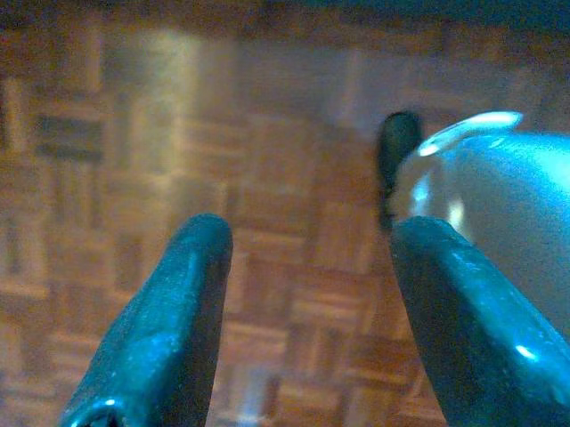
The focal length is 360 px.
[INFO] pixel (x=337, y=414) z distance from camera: 74 cm.
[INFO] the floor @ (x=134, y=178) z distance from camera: 63 cm.
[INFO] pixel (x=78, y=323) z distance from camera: 73 cm.
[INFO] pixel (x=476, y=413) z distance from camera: 6 cm.
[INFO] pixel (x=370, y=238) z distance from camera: 64 cm.
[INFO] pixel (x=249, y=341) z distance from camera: 71 cm.
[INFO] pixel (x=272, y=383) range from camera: 73 cm.
